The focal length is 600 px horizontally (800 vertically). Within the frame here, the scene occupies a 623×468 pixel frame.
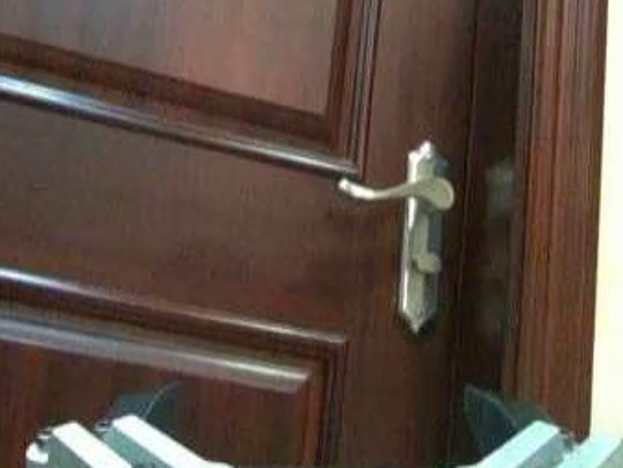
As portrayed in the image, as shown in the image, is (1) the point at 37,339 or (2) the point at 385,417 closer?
(1) the point at 37,339

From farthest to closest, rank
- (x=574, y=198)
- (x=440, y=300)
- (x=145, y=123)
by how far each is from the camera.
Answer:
1. (x=440, y=300)
2. (x=145, y=123)
3. (x=574, y=198)

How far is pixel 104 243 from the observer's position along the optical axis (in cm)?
56.6

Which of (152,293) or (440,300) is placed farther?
(440,300)

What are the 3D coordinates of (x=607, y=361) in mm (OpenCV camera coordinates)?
(272, 87, 560)

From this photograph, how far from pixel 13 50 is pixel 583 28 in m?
0.54

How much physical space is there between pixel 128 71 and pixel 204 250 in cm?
15.4

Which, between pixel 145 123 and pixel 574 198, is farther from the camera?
pixel 145 123

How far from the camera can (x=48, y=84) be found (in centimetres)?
56.6

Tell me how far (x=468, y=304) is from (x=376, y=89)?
193 millimetres

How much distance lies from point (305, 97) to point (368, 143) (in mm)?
76

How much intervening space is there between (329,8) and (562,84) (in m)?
0.24

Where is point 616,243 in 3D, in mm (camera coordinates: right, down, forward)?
(288, 6, 572)

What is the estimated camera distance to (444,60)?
0.66 metres

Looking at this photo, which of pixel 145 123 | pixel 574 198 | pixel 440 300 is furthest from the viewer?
pixel 440 300

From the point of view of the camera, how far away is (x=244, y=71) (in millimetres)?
611

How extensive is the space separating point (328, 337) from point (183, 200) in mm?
176

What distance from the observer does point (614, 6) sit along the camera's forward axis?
1.950 feet

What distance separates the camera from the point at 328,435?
1.966ft

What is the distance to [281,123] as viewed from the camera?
61.5 cm

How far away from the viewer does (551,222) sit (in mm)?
542

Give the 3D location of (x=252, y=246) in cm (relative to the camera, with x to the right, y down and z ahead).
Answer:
(-5.9, 0.9, 59.7)

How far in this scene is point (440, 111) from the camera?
2.143ft
